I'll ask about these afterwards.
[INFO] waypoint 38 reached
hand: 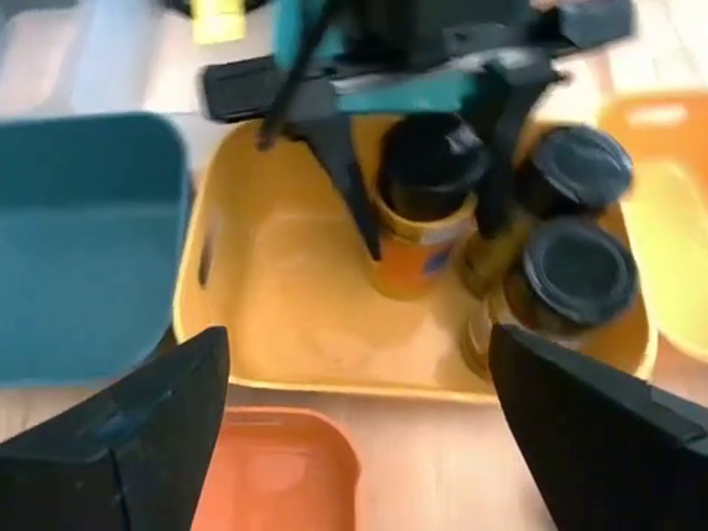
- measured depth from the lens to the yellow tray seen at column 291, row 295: 0.300 meters
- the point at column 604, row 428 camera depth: 0.077 meters
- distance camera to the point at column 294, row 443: 0.265 meters
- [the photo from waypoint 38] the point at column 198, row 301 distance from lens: 0.227 meters
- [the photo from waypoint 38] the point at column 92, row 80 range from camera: 0.290 meters
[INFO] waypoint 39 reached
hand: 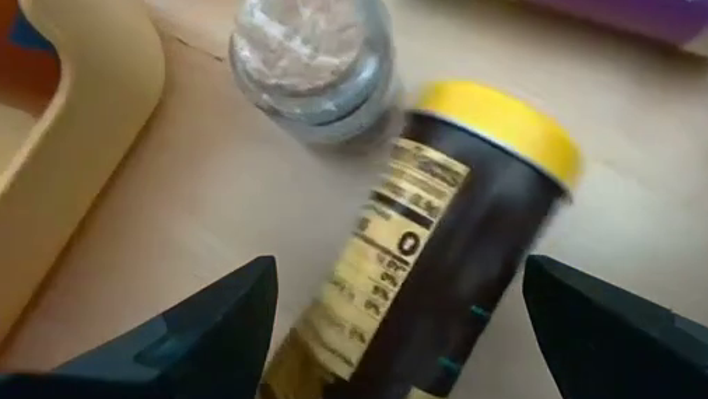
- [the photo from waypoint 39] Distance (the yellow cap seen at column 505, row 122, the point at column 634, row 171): 0.069 meters
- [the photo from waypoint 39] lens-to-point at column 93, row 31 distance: 0.113 meters
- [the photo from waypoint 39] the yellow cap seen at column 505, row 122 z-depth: 0.115 meters
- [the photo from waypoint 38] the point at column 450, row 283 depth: 0.300 meters
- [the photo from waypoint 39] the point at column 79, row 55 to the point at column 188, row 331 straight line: 0.080 meters
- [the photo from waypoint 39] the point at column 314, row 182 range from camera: 0.170 meters
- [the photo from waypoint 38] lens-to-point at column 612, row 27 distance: 0.205 meters
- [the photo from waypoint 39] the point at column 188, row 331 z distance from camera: 0.068 meters
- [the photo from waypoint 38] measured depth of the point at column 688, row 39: 0.372 meters
